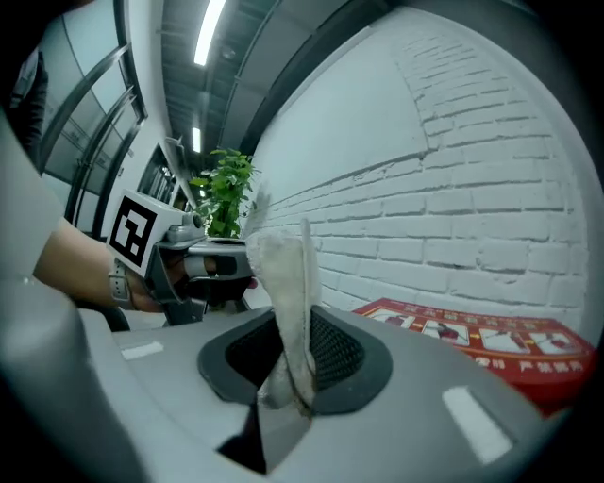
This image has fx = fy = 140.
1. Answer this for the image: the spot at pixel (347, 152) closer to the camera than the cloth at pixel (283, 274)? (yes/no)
No.
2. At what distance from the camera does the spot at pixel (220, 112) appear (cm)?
213.2 centimeters.
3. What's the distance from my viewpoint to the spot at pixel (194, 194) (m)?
4.241 meters.
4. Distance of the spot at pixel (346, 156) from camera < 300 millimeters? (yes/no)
No.
